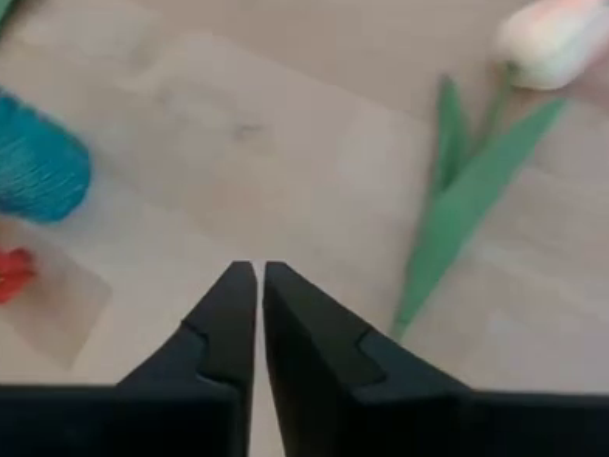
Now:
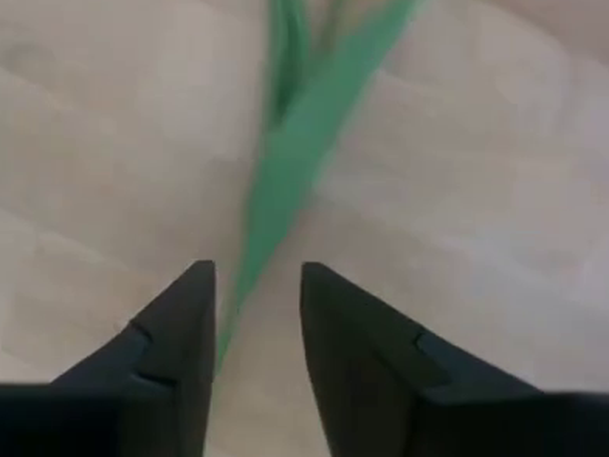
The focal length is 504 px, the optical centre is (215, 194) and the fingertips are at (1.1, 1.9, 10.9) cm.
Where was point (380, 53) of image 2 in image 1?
[525, 150]
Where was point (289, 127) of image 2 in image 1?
[447, 198]
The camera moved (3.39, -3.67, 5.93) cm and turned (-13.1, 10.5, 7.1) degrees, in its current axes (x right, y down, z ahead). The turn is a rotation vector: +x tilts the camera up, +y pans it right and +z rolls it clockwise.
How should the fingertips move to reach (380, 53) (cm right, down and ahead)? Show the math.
In image 1: (525, 150)
Lens distortion: small
Corrected for the turn = (525, 150) rotated by (13.1, -10.5, -7.1) degrees = (408, 7)
Parallax in y = 7 - 53 = -46 px
Pixels from centre = 7 - 194 = -187 px
Depth = (focal length * move down - pixels from centre * move ahead) / parallax = (504 * (-3.67) - (-187) * 5.93) / (-46) = (-1849.68 - (-1108.91)) / (-46) = -740.77 / (-46) = 16.1 cm
Right of the camera = (x - centre x) * depth / focal length = (380 - 215) * 16.1 / 504 = 5.3 cm
Down from the camera = (y - centre y) * depth / focal length = (53 - 194) * 16.1 / 504 = -4.5 cm
From the fingertips = (right, down, depth) - fingertips = (5.3, -4.5, 16.1) - (1.1, 1.9, 10.9) = (4.2, -6.4, 5.2) cm
Between the fingers? no
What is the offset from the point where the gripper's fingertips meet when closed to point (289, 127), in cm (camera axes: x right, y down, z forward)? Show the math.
In image 1: (447, 198)
Lens distortion: small
Corrected for the turn = (447, 198) rotated by (13.1, -10.5, -7.1) degrees = (339, 62)
Parallax in y = 62 - 127 = -65 px
Pixels from centre = 62 - 194 = -132 px
Depth = (focal length * move down - pixels from centre * move ahead) / parallax = (504 * (-3.67) - (-132) * 5.93) / (-65) = (-1849.68 - (-782.76)) / (-65) = -1066.92 / (-65) = 16.4 cm
Right of the camera = (x - centre x) * depth / focal length = (289 - 215) * 16.4 / 504 = 2.4 cm
Down from the camera = (y - centre y) * depth / focal length = (127 - 194) * 16.4 / 504 = -2.2 cm
From the fingertips = (right, down, depth) - fingertips = (2.4, -2.2, 16.4) - (1.1, 1.9, 10.9) = (1.3, -4.1, 5.5) cm
Between the fingers? no
